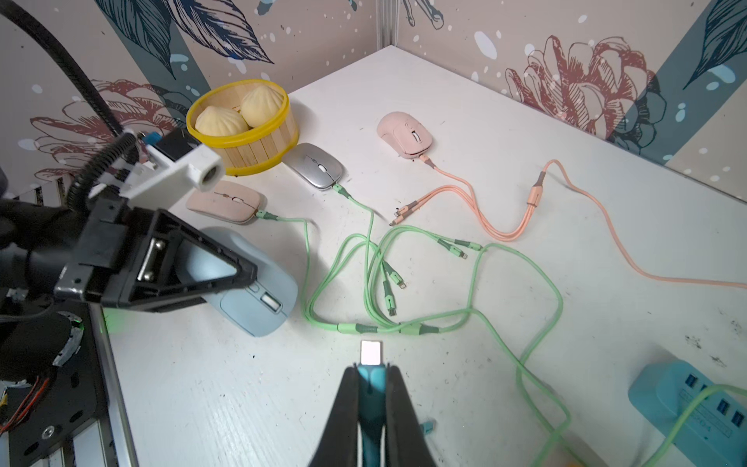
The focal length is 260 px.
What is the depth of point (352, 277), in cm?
32.1
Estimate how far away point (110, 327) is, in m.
0.300
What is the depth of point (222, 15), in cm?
46.8
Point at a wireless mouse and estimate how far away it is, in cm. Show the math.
Position in the image: (229, 203)
Endpoints: (218, 218), (229, 181)
Apparent span = √((229 - 218)² + (218 - 181)²) = 39 px
Actual span ≈ 5.5 cm
Depth = focal length · actual span / apparent span = 260 · 5.5 / 39 = 36.7 cm
